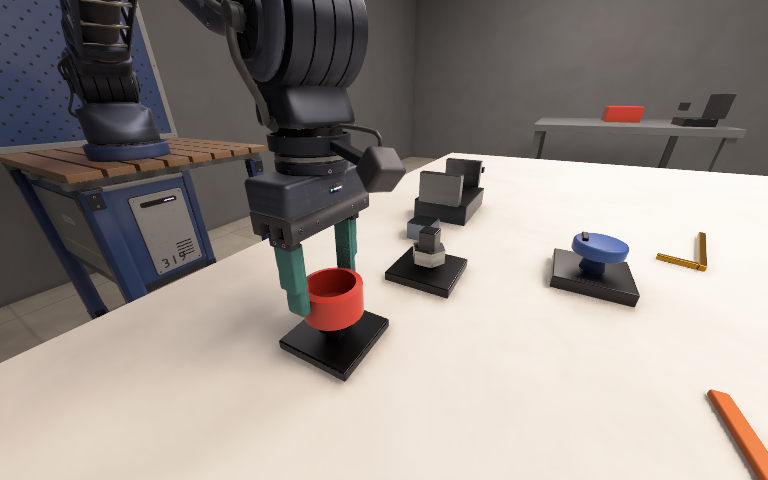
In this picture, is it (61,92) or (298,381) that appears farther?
(61,92)

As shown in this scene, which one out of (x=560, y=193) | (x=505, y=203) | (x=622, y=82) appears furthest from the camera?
(x=622, y=82)

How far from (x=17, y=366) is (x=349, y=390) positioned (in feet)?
1.151

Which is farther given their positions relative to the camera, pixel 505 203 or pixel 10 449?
pixel 505 203

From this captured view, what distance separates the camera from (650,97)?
3753 millimetres

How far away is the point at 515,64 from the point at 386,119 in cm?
206.8

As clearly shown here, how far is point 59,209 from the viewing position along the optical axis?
900 millimetres

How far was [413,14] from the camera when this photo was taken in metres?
4.654

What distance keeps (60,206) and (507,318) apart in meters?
1.270

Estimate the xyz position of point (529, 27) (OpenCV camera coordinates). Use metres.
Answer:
(2.052, -2.998, 4.079)

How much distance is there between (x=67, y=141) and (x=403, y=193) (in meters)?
1.250

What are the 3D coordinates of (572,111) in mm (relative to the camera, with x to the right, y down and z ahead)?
(2737, -1866, 4198)

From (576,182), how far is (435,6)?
4.992m

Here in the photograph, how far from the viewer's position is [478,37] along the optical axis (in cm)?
441.5

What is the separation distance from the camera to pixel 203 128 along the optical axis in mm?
2257

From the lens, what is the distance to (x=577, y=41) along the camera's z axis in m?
3.891

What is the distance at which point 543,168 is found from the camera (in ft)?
3.791

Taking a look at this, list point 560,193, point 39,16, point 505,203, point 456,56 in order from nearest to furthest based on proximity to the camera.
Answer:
point 505,203 → point 560,193 → point 39,16 → point 456,56

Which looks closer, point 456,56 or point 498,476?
point 498,476

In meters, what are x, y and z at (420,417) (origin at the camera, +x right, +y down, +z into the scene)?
(0.032, 0.153, 0.250)

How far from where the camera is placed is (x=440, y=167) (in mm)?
1187

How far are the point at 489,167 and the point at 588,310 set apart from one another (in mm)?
908

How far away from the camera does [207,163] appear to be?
0.965 meters
